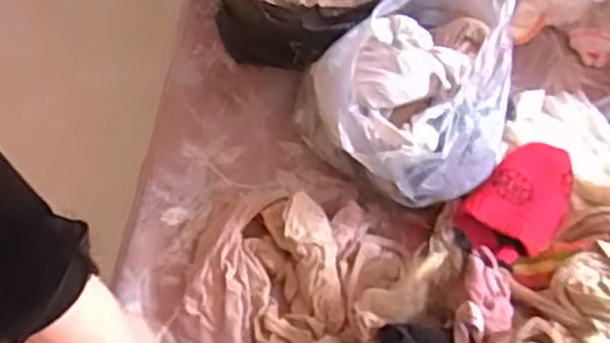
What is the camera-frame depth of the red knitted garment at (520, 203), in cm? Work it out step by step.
Edges: (564, 150), (472, 246)
Physical size parallel to the image plane: about 13.9 cm
Size in the image = sqrt((564 - 472)^2 + (246 - 150)^2) = 133 px
Focal length: about 760 px
Depth = focal length * physical size / size in the image = 760 * 13.9 / 133 = 79.4 cm
